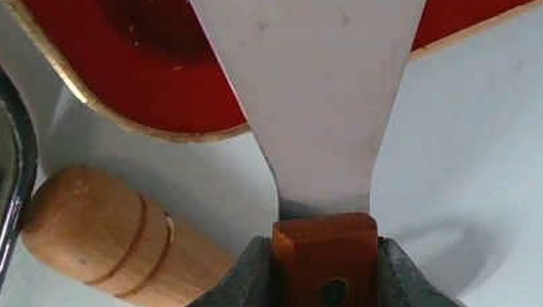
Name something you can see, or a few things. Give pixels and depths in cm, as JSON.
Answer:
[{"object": "red tray", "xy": [88, 16], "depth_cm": 13.3}]

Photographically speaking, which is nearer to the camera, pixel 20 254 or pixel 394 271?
pixel 394 271

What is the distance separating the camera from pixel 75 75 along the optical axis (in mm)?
131

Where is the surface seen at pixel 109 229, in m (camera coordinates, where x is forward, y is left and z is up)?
(0.155, 0.042, -0.020)

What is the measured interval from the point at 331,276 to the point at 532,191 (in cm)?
14.2

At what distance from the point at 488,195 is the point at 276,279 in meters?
0.13

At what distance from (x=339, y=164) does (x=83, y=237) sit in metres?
0.07

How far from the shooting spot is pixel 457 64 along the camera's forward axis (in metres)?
0.17

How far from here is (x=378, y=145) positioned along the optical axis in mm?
126

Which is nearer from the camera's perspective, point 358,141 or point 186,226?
point 358,141

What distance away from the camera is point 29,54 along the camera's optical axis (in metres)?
0.14

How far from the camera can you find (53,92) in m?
0.15

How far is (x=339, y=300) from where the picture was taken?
11.3cm

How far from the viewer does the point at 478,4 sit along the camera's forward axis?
13.9 cm

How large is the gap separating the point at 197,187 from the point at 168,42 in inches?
2.07

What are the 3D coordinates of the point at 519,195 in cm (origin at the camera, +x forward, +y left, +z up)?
(22.1, -9.8, -1.6)

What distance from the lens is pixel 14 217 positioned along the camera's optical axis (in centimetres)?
15.3
